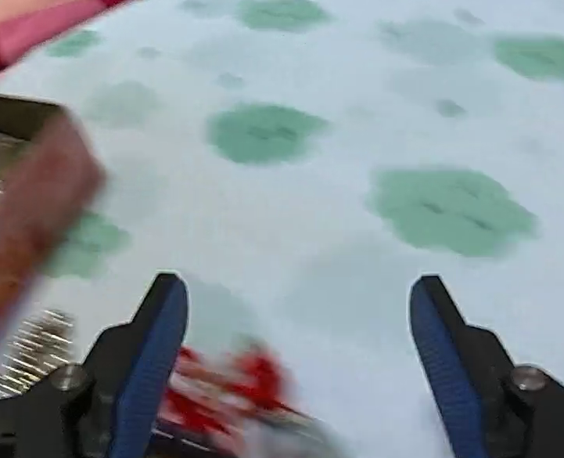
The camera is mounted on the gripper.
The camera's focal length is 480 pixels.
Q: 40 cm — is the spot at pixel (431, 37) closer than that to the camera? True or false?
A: true
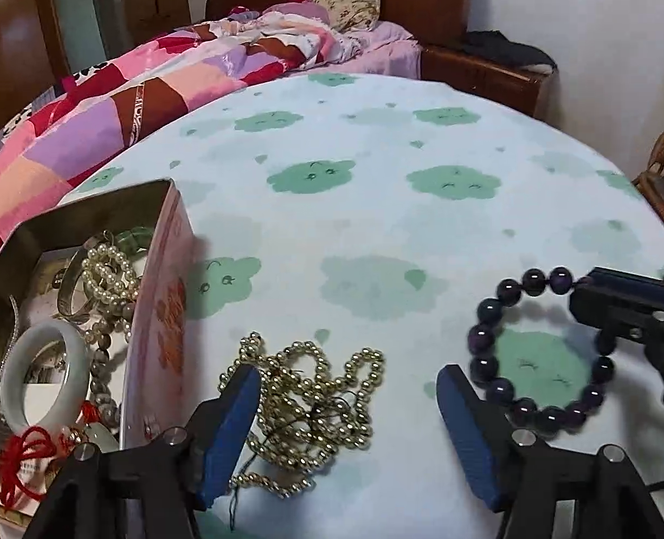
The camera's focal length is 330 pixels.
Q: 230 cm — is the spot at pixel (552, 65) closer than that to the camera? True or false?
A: true
